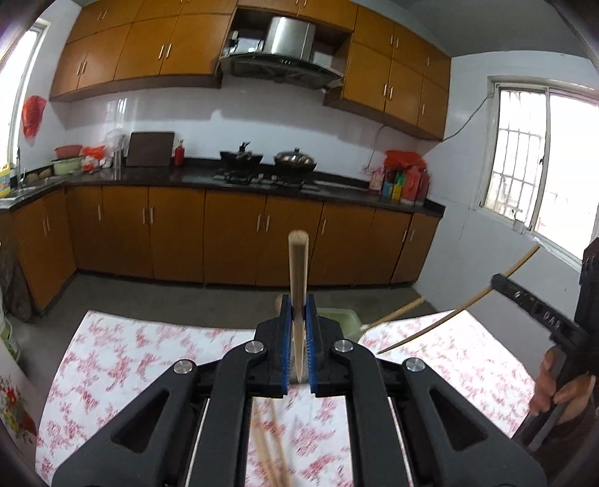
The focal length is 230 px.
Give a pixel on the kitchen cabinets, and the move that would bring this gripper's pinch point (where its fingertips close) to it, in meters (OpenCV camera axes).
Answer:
[232, 236], offset (-0.418, -0.079, 1.289)

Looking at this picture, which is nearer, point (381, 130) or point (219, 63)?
point (219, 63)

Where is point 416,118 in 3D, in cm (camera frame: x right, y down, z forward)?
(100.5, -106.9, 157.4)

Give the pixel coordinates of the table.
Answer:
(112, 360)

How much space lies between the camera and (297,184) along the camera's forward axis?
1.559 meters

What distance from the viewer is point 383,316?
160.4cm

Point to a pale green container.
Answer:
[337, 318]

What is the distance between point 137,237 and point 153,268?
0.246m

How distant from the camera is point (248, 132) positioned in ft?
5.471

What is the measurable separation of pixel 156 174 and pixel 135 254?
560 mm

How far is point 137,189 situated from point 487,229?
244.4 cm

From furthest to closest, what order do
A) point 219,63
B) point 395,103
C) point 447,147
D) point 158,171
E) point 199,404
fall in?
point 447,147 → point 395,103 → point 158,171 → point 219,63 → point 199,404

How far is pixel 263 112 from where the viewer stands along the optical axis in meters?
1.633

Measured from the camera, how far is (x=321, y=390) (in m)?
0.066

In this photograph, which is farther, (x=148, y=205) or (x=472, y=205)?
(x=472, y=205)

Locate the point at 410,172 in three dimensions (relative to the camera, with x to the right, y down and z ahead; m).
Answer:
(0.972, -0.625, 1.790)

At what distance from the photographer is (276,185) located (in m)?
1.445

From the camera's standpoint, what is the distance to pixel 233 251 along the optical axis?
146.1 centimetres

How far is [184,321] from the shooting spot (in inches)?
47.46
